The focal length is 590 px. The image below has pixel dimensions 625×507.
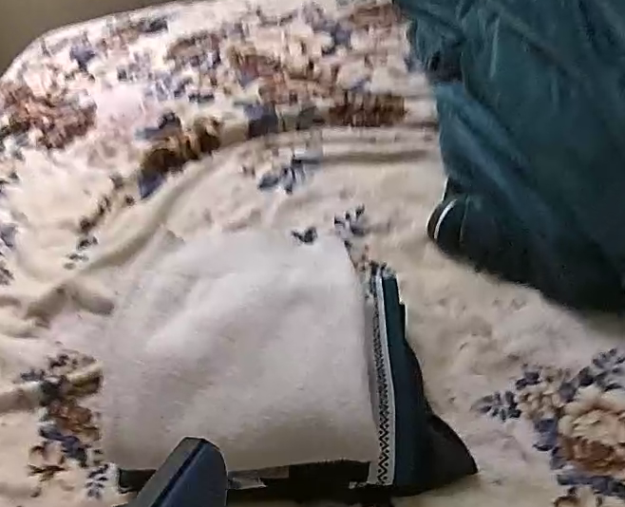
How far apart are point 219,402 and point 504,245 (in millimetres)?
369

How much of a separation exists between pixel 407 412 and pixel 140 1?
1433mm

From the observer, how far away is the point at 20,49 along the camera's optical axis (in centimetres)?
163.1

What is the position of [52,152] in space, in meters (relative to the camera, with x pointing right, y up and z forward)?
(-0.458, 0.171, 0.929)

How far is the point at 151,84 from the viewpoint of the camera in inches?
40.14

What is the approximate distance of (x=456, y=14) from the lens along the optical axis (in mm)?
895

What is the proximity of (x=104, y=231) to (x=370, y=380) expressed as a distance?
46.1cm

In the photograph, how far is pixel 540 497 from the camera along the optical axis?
1.548 ft

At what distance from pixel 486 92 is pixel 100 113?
665 mm

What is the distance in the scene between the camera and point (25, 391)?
611 millimetres

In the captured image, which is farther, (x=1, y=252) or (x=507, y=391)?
(x=1, y=252)

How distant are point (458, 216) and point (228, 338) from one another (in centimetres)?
32.8

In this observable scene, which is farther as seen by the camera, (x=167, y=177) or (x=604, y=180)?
(x=167, y=177)

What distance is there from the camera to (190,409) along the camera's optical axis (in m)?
0.459

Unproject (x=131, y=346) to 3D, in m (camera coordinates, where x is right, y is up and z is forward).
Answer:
(-0.163, -0.078, 0.495)

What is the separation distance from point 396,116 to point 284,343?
49.2 centimetres

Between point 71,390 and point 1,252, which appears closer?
point 71,390

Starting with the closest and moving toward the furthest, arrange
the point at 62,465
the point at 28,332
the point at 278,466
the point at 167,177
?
the point at 278,466 < the point at 62,465 < the point at 28,332 < the point at 167,177

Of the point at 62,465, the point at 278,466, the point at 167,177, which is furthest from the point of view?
the point at 167,177

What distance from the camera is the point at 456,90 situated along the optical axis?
0.813 meters

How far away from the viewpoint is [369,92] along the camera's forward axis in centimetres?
90.3

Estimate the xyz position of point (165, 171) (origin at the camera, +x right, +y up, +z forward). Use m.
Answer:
(-0.220, 0.119, 0.839)

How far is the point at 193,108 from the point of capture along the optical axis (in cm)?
93.3
